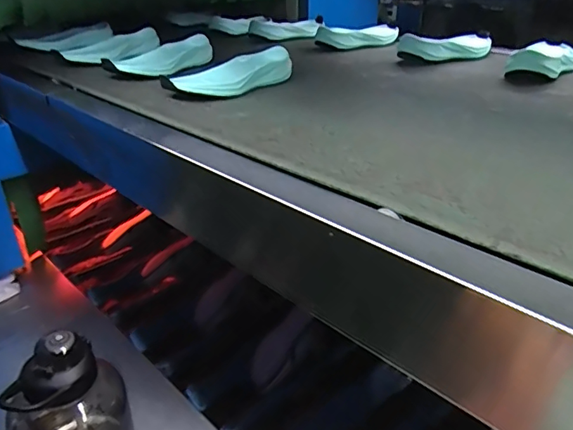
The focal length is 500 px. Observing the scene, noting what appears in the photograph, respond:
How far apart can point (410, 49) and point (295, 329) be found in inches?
21.05

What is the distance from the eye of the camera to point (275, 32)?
1144 mm

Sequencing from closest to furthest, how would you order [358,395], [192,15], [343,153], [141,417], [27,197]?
[343,153]
[141,417]
[358,395]
[27,197]
[192,15]

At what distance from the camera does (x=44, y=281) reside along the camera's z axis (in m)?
1.123

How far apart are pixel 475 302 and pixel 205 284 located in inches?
23.12

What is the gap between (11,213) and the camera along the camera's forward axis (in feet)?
3.585

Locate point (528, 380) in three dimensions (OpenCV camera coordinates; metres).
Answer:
(0.233, 0.159, 0.477)

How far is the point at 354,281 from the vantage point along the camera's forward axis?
67.4cm

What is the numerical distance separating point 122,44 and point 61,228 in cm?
59.2

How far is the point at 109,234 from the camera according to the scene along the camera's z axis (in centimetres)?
123.8

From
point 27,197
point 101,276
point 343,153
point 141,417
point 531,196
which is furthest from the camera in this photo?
point 101,276

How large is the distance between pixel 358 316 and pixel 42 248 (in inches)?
36.42

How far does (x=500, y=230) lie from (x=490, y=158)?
0.142 meters

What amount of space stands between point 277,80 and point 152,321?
549 millimetres

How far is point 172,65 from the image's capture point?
852 millimetres

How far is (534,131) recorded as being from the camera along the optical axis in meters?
0.559

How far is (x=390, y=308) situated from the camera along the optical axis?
702 millimetres

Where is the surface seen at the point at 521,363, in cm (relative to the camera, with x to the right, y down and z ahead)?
(23.4, 14.7, 49.4)

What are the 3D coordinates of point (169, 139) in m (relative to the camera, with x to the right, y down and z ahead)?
(-0.129, -0.084, 0.548)

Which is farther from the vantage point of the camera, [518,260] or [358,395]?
[358,395]

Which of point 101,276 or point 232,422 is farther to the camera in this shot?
point 101,276

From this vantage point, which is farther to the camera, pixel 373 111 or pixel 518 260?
pixel 373 111

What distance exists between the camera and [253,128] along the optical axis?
582mm
